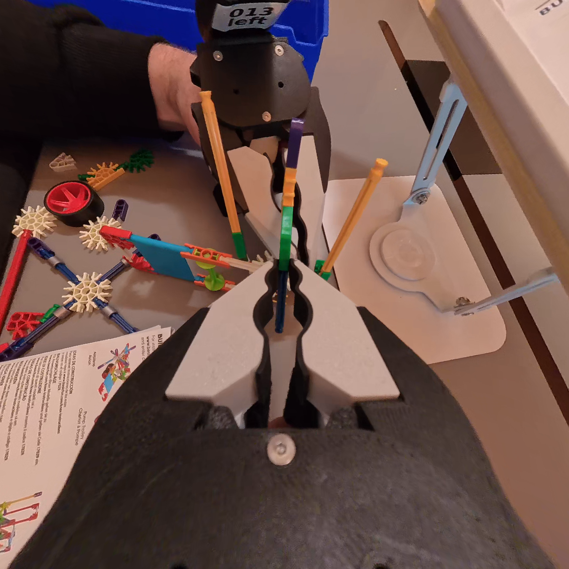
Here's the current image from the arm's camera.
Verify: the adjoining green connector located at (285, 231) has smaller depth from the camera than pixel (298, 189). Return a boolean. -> True
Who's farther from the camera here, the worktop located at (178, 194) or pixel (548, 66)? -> worktop located at (178, 194)
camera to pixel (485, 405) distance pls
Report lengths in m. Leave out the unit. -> 0.223
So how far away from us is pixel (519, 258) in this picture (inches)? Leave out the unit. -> 11.4
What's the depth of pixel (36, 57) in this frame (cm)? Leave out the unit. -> 20.0
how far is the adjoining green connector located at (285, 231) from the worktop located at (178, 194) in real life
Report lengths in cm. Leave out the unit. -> 19.7
